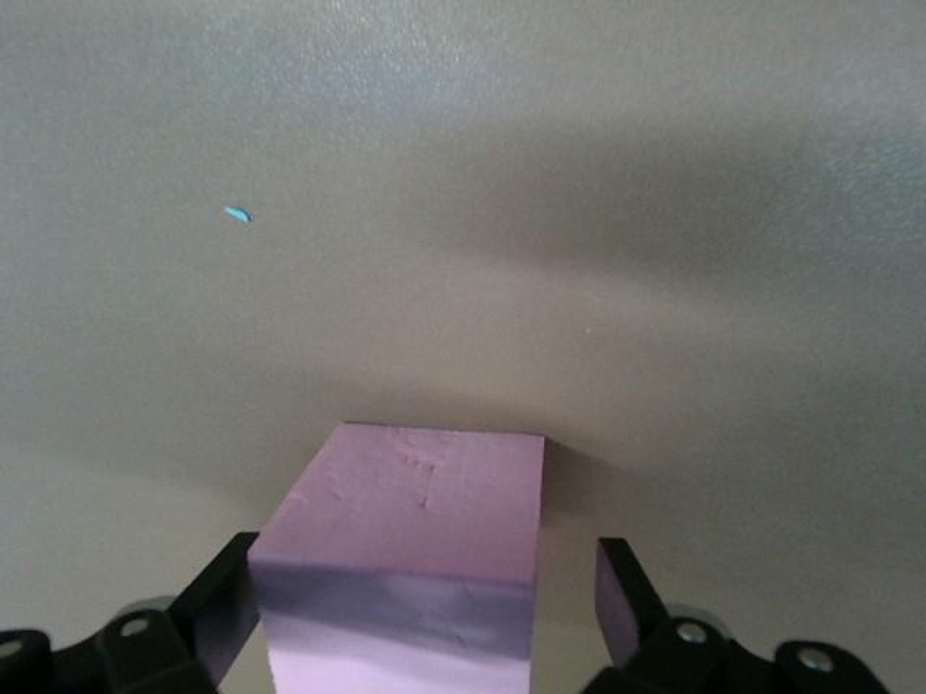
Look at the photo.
tool-frame up/down offset to the purple block seen at (x=394, y=563) (cm): up by 2.2
the purple block seen at (x=394, y=563) sideways correction (cm): left by 0.5
the purple block seen at (x=394, y=563) camera distance (cm): 11.7
